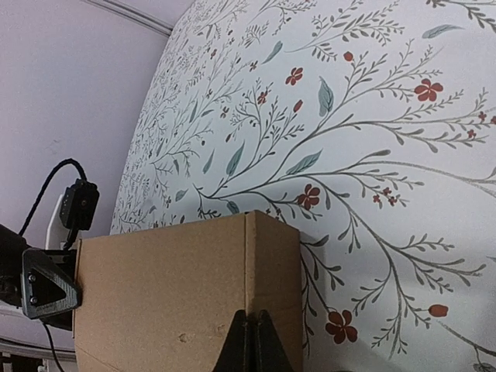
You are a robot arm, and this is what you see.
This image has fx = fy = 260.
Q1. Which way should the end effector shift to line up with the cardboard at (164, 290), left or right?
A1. left

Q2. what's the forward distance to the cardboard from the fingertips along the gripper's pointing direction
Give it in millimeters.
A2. 28

